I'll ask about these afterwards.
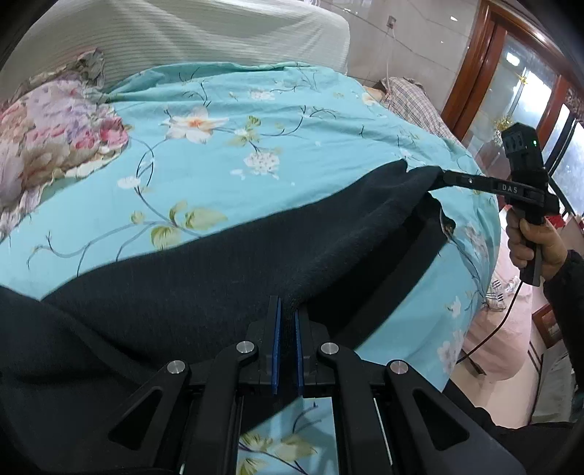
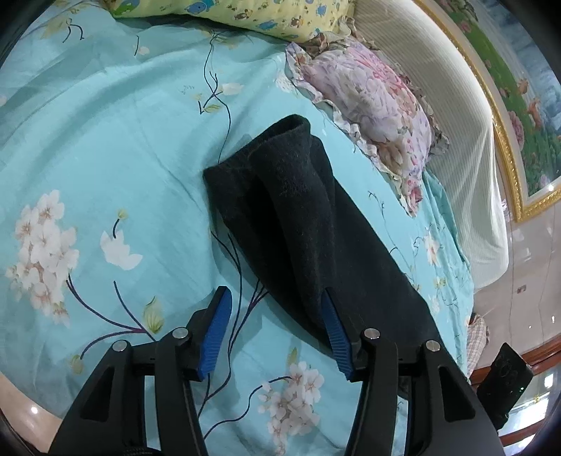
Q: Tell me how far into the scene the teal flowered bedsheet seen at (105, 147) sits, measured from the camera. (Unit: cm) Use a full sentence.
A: The teal flowered bedsheet seen at (105, 147) is at a depth of 10.7 centimeters.
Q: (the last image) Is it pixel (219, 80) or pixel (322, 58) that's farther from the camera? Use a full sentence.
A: As for pixel (219, 80) and pixel (322, 58), the farther away is pixel (322, 58).
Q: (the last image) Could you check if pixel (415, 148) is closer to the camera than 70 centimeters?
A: yep
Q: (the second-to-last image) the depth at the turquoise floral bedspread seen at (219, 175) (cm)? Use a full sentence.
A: The turquoise floral bedspread seen at (219, 175) appears at a camera distance of 28.5 centimeters.
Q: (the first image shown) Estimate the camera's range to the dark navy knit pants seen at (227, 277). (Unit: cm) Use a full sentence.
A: The dark navy knit pants seen at (227, 277) appears at a camera distance of 18.3 centimeters.
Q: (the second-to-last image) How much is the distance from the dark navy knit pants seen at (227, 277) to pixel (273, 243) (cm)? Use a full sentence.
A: The actual distance between the dark navy knit pants seen at (227, 277) and pixel (273, 243) is close to 5.3 centimeters.
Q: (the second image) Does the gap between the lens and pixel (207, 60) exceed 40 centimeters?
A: nope
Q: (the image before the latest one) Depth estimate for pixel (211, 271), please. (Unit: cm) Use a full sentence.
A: Along the camera's viewing axis, pixel (211, 271) is 18.3 centimeters out.
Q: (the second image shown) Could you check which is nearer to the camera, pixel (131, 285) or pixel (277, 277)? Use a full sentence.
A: Comparing pixel (131, 285) with pixel (277, 277), the nearer to the camera is pixel (131, 285).
